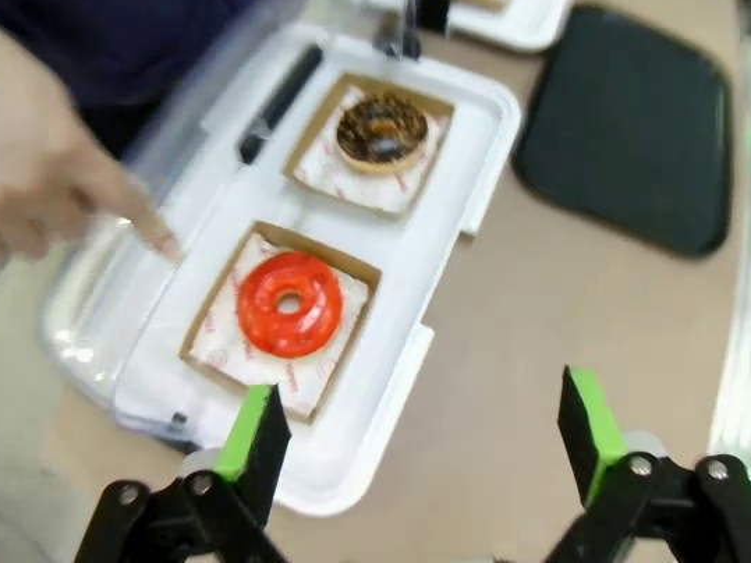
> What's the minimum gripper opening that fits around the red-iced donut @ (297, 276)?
roughly 9.0 centimetres
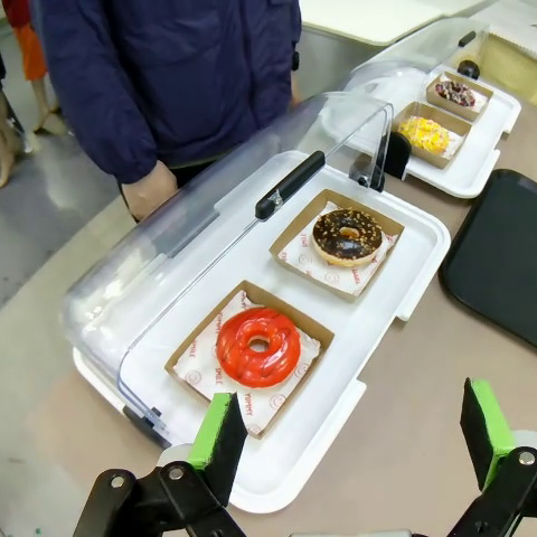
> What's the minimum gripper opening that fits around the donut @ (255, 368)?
roughly 9.1 centimetres
